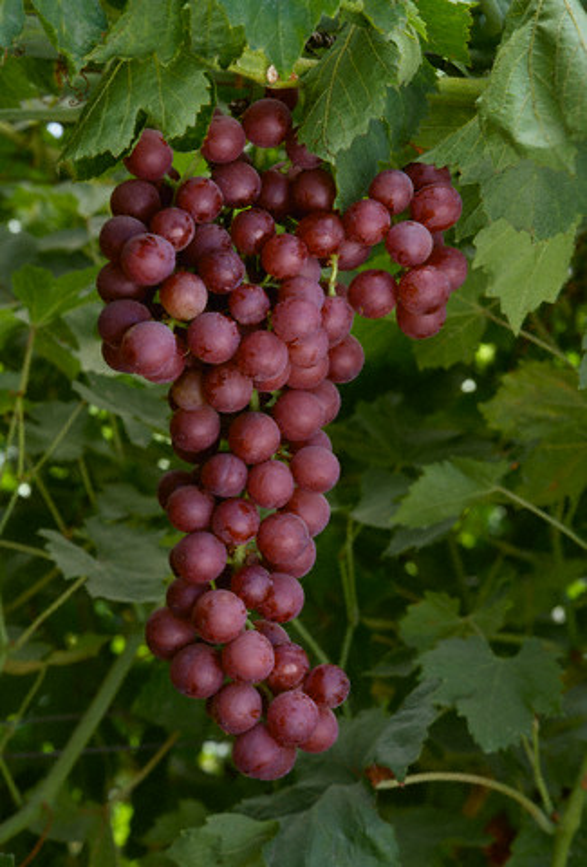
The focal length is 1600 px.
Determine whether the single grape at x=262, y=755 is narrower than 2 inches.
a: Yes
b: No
a
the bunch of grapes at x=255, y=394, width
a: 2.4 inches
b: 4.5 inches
b
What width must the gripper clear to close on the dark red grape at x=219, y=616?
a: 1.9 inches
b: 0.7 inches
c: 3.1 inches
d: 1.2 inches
b
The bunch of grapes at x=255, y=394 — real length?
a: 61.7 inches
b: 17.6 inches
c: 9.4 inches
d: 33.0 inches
c
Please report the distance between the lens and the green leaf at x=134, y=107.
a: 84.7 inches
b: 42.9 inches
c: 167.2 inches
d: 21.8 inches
d
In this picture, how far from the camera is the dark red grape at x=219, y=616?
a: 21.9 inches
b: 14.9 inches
a
